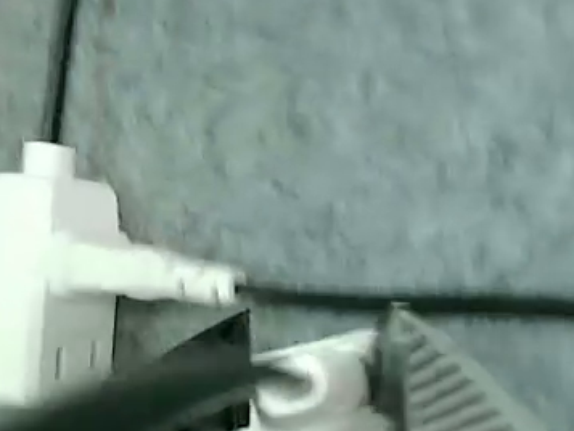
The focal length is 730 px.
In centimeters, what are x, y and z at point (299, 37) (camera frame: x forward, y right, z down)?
(13.8, 0.2, -3.4)

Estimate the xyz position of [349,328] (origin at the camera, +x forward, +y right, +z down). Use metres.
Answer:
(0.139, 0.012, 0.022)

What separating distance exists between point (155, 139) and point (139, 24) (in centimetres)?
2.4

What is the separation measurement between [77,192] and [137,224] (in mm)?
16

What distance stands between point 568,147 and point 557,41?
0.017 metres

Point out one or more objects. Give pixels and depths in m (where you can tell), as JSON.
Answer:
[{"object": "white T-shaped plug block", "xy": [32, 299], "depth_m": 0.137}, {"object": "black cable", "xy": [539, 309]}]

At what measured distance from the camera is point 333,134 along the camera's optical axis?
0.451 feet

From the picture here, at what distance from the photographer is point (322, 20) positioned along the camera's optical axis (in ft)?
0.447

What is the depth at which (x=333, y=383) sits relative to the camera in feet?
0.398

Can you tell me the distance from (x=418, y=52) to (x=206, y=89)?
0.142ft

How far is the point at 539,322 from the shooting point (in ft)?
0.412

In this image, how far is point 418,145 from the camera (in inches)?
5.15

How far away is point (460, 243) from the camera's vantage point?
12.8 centimetres

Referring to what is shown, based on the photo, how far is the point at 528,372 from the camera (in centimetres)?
12.6

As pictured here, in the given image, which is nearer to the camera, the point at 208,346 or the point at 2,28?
the point at 208,346

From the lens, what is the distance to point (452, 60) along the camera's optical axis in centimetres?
12.8
